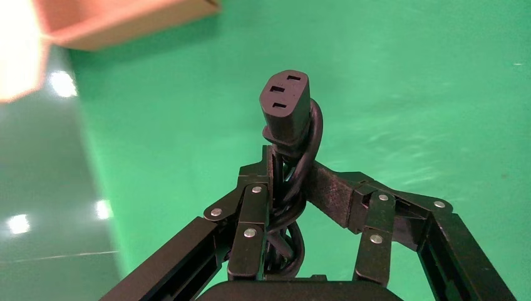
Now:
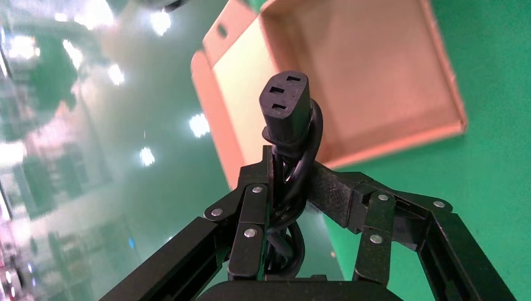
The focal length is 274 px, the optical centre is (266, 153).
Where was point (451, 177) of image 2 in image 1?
[203, 79]
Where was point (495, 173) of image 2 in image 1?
[240, 76]
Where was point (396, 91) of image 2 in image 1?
out of view
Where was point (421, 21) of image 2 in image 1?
out of view
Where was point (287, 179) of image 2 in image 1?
moved
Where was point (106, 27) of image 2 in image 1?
out of view
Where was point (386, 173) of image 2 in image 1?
[142, 72]
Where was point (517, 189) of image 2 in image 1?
[256, 95]
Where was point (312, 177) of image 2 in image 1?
on the gripper
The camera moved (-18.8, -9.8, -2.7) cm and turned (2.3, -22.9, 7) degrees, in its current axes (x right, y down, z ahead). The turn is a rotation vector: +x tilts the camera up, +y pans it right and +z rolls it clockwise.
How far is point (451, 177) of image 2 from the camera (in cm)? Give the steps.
In image 1: (203, 79)
Lens distortion: small
With the camera's turn undone = (203, 79) rotated by (-2.3, 22.9, -7) degrees = (306, 93)
Shift in x = 306 − 451 = -145 px
Pixels from centre = 306 − 266 = 40 px
Depth = (focal length × move right − pixels from centre × move ahead) ÷ shift = (274 × (-18.8) − 40 × (-2.7)) ÷ (-145) = (-5151.2 − (-108)) ÷ (-145) = -5043.2 ÷ (-145) = 34.8 cm
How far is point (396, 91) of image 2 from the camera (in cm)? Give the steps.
In image 1: out of view, so can't triangulate
Depth ≈ 35.2 cm
